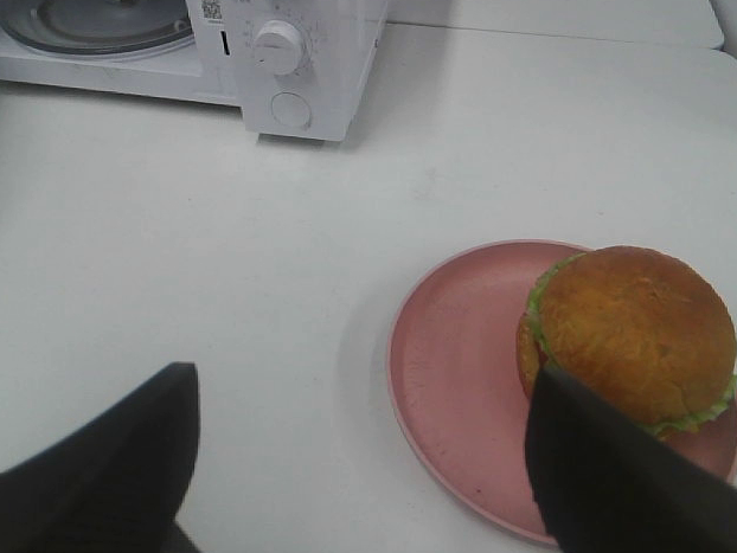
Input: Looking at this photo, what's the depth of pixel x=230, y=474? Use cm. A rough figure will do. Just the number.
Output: 35
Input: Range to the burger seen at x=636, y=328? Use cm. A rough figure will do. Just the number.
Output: 28
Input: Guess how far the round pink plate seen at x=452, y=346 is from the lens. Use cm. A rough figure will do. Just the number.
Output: 39
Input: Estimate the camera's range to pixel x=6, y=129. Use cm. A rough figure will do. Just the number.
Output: 56
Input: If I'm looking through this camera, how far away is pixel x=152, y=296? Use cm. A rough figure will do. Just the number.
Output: 43
